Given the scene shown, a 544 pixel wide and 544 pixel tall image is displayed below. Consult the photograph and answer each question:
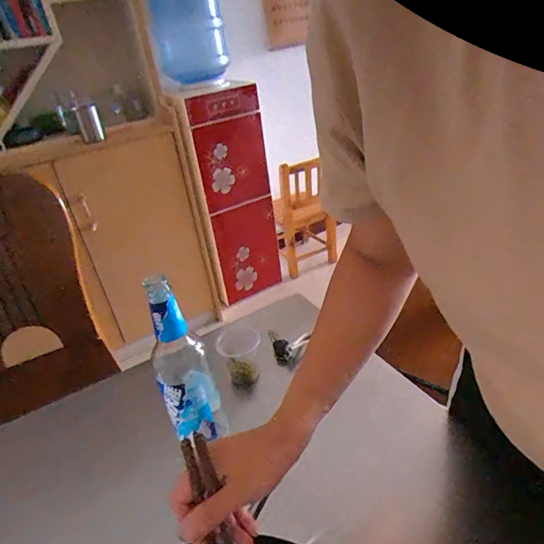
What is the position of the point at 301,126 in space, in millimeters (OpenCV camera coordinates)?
(130, -632, 1776)

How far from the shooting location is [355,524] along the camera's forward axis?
697 millimetres

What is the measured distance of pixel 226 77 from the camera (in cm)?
154.4

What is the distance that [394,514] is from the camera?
70.2 centimetres

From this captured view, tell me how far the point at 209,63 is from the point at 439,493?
144.1 centimetres

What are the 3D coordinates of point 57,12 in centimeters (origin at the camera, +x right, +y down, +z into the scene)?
(-58.1, -70.3, 111.5)

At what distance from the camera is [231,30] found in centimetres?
150.2

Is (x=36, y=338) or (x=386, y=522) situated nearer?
(x=386, y=522)

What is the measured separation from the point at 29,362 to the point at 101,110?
0.76 metres

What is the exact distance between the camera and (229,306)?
1839 mm

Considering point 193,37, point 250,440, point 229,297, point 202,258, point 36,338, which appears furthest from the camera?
point 229,297

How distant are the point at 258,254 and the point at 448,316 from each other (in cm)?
117.8

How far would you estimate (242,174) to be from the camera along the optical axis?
65.12 inches

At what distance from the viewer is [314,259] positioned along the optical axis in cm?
206.3

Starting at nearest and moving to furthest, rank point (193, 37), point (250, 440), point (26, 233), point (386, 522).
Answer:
point (250, 440) < point (386, 522) < point (26, 233) < point (193, 37)

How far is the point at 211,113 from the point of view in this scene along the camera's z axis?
1.54 m

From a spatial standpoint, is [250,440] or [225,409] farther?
[225,409]

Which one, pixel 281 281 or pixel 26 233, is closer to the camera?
pixel 26 233

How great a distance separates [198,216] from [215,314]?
0.46 m

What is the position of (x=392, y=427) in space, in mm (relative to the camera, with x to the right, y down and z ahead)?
(220, 285, 763)

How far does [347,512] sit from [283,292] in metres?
1.34

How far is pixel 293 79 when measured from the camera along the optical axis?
5.812 feet

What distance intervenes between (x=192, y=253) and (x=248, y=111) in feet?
1.92
